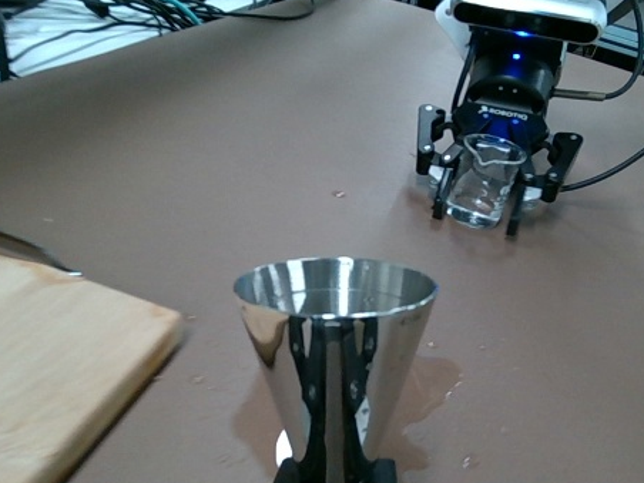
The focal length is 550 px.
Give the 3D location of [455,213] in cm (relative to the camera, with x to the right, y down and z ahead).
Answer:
(10.8, -2.3, 44.0)

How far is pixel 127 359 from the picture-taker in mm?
250

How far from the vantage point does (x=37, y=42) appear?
611mm

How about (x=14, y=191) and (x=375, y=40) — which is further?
(x=375, y=40)

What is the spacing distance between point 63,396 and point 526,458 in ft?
0.69

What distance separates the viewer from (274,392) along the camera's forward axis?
0.12 m

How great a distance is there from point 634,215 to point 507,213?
5.90 inches

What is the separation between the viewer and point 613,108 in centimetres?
80.8

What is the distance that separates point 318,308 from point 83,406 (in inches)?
5.35

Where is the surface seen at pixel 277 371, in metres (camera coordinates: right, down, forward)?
(-0.009, 0.028, 0.117)

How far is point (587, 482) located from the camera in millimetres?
246

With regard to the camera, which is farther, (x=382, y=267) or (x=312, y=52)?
(x=312, y=52)

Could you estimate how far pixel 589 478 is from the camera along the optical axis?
9.80 inches

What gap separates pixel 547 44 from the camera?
1.312 feet

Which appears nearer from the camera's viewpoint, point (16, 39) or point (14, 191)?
point (14, 191)

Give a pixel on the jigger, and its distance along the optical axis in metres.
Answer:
(335, 341), 0.107 metres

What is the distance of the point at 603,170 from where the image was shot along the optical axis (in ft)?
1.93

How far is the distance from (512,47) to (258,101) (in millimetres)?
267
